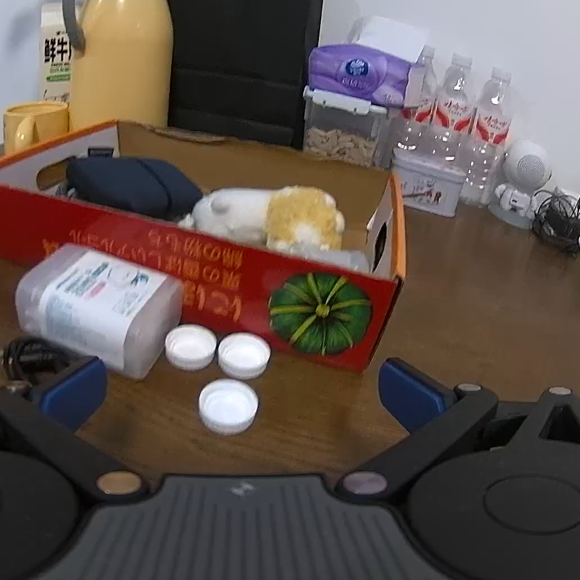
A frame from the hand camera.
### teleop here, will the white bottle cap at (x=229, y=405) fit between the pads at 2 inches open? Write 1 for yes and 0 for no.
1

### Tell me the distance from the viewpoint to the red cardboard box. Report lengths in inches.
about 9.2 inches

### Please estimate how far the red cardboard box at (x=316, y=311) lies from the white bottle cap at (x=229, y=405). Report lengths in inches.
about 2.8 inches

